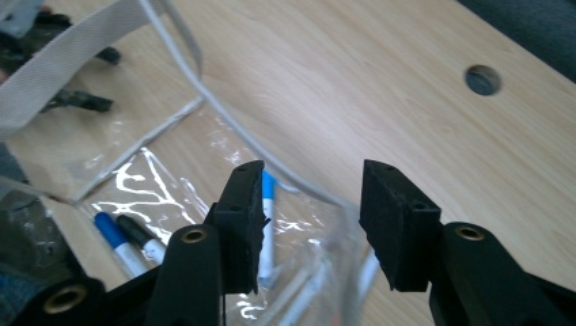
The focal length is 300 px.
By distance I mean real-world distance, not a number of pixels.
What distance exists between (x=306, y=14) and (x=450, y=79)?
218 mm

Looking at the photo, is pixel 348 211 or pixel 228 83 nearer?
pixel 348 211

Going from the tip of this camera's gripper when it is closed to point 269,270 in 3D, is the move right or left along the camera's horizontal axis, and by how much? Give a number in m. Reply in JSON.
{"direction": "left", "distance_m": 0.027}

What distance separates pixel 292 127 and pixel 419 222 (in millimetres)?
302

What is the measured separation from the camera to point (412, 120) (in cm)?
36.9

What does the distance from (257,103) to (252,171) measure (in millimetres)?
291

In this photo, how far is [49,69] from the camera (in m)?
0.215

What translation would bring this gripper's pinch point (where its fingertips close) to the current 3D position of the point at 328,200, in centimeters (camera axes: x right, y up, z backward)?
(3.7, -3.6, -22.3)

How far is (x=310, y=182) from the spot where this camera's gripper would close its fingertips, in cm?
23.1

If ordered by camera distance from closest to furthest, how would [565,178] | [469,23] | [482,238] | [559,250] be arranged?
[482,238] < [559,250] < [565,178] < [469,23]

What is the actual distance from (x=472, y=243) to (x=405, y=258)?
16 millimetres

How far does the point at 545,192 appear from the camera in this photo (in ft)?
1.111

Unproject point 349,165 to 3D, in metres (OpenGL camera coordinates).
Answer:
(0.074, -0.003, -0.349)

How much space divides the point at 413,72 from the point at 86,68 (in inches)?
17.41

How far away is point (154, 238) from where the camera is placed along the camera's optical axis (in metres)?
0.312

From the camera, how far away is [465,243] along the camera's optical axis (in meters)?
0.064

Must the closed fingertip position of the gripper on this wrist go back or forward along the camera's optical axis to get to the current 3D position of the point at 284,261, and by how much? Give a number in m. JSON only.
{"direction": "forward", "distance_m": 0.201}

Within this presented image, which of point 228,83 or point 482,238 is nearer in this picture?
point 482,238

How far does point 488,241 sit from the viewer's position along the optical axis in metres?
0.065

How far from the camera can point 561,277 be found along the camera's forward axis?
1.011 ft

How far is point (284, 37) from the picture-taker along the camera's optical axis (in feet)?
1.348

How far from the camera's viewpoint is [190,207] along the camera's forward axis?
0.332 meters

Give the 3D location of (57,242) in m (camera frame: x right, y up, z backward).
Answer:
(-0.256, -0.089, -0.327)

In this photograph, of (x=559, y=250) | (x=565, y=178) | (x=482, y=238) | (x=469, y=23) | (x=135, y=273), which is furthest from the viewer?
(x=469, y=23)

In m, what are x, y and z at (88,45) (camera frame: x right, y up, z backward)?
(-0.154, 0.091, -0.227)

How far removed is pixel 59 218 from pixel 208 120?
199 mm

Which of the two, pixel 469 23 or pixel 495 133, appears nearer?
pixel 495 133
